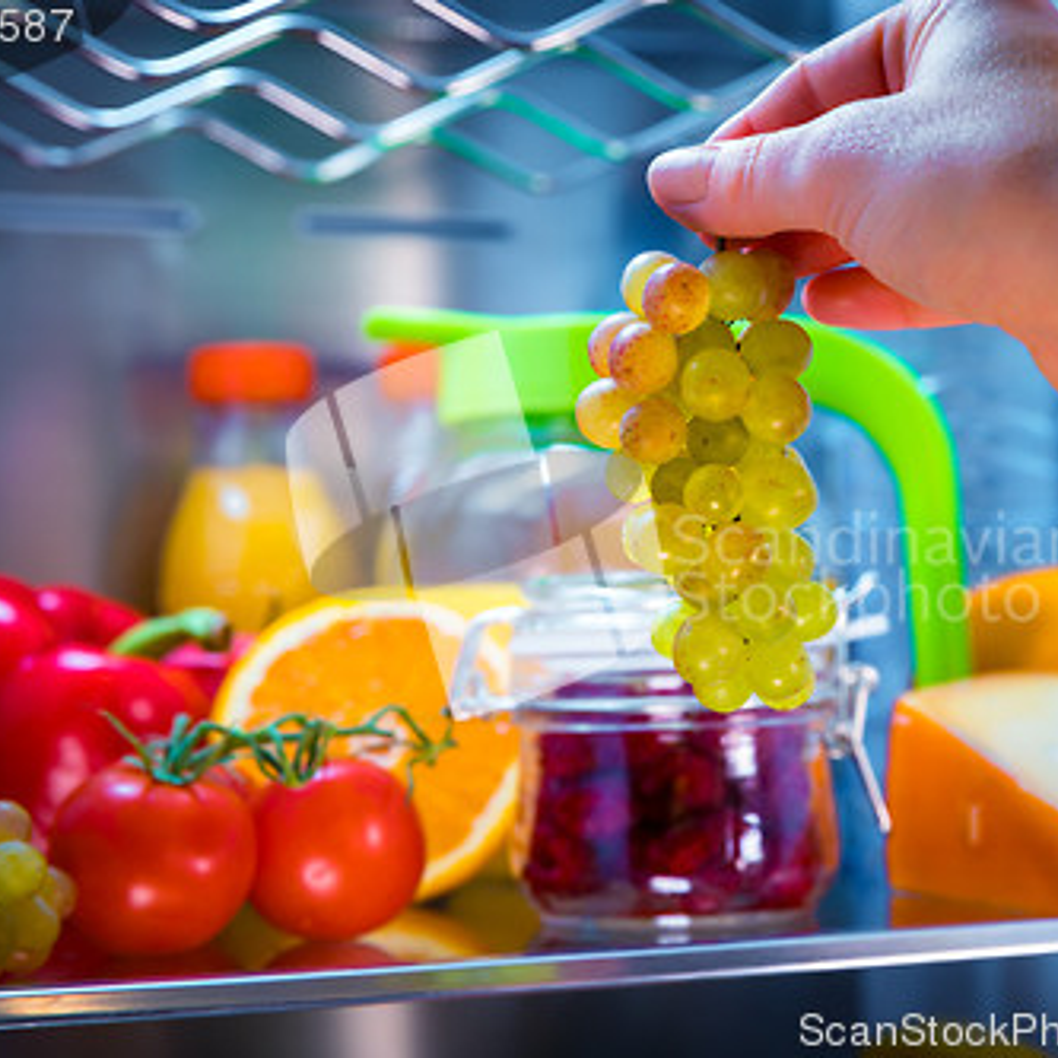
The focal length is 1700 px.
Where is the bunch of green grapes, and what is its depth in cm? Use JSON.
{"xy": [716, 468], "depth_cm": 35.1}
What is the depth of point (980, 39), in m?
0.364
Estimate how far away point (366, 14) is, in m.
0.632
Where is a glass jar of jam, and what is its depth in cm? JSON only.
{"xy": [659, 773], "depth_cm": 44.9}
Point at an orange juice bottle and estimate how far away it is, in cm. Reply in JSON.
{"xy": [246, 490], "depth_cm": 62.2}
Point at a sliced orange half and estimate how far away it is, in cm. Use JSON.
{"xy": [376, 678], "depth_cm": 50.9}
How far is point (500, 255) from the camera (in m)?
0.656
